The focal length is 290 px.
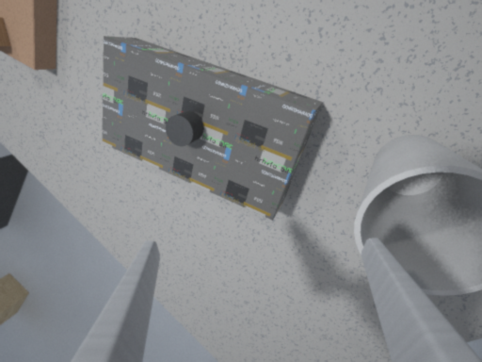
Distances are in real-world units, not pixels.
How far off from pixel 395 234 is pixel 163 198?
235 mm

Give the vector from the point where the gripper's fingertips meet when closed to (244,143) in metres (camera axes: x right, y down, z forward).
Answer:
(-0.007, -0.058, 0.090)

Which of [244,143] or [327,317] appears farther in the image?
[327,317]

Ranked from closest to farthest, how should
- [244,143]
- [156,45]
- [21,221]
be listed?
[244,143], [156,45], [21,221]

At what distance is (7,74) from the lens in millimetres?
343

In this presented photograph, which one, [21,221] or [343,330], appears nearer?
[343,330]

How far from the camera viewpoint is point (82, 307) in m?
2.074

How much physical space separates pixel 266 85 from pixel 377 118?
8.7cm

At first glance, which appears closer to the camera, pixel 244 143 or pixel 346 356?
pixel 244 143

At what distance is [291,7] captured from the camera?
0.683 feet

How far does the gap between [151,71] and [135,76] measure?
0.016 metres

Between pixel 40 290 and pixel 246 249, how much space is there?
8.419 ft

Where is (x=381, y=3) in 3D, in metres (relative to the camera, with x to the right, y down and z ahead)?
(0.091, -0.115, 0.188)

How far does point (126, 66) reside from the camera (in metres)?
0.232

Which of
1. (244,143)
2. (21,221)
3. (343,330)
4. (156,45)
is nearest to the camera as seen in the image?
(244,143)

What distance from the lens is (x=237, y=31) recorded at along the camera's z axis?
228 mm

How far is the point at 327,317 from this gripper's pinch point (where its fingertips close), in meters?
0.225

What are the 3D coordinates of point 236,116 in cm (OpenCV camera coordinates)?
(-0.3, -4.7, 21.3)

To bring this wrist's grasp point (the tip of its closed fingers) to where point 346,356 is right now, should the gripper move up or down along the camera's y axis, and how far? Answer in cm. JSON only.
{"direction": "down", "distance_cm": 16.1}

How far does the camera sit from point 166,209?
1.090ft

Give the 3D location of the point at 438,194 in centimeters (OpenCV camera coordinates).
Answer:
(14.0, 1.0, 20.5)

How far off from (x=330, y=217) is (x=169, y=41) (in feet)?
0.691

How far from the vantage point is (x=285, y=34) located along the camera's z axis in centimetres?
21.6

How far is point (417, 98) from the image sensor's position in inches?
7.92

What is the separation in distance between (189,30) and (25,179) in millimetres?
1933

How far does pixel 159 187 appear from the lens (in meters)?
0.323

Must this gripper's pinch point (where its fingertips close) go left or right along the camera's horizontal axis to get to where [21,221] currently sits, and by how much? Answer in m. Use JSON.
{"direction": "left", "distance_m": 1.476}
